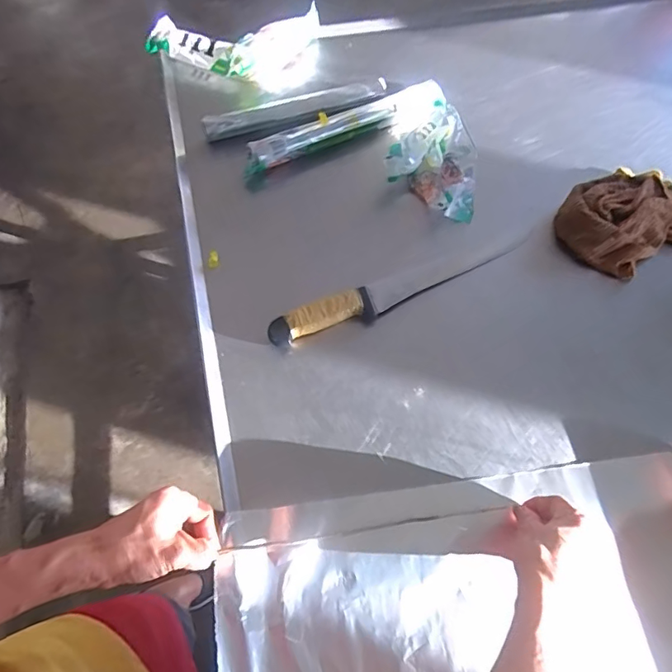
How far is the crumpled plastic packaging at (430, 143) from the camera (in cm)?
75.1
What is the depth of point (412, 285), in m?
0.633
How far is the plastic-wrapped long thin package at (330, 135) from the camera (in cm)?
76.3
